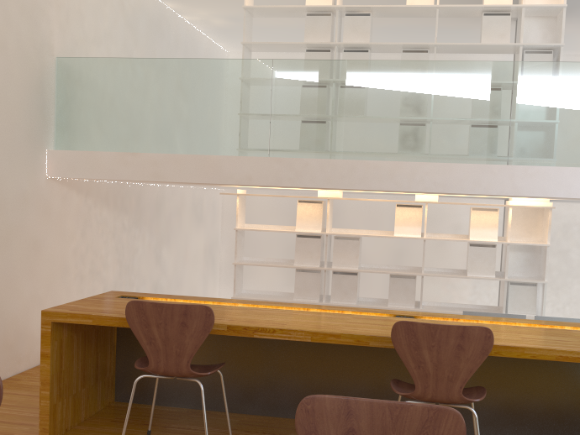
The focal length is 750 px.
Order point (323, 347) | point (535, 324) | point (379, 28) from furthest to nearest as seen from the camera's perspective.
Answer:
point (379, 28) → point (323, 347) → point (535, 324)

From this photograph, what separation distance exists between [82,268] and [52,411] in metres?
3.61

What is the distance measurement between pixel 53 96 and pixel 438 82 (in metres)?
3.11

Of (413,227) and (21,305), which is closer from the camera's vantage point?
(21,305)

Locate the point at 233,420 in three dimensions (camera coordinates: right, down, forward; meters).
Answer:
(-0.29, 1.04, 3.78)

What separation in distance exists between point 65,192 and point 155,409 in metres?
3.09

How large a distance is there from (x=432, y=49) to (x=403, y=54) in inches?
10.5

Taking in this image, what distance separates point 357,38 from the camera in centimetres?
691

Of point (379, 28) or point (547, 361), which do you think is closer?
point (547, 361)

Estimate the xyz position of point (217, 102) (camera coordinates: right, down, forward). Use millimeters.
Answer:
(-577, -915, 5965)

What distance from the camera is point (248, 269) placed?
11.3 metres

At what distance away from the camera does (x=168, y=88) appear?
238 inches

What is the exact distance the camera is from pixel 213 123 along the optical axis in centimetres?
597

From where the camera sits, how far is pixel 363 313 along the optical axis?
12.0 feet

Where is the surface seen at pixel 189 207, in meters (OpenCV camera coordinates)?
(-1.33, -0.13, 9.85)

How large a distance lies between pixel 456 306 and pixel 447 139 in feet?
6.68

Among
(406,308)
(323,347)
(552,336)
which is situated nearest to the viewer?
(552,336)

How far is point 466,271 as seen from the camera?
6965 millimetres

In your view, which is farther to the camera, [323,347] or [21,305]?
[21,305]

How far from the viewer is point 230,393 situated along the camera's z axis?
12.8 feet

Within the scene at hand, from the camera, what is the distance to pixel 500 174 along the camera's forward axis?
18.0 feet

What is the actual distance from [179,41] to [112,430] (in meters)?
6.50

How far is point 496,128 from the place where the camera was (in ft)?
18.3
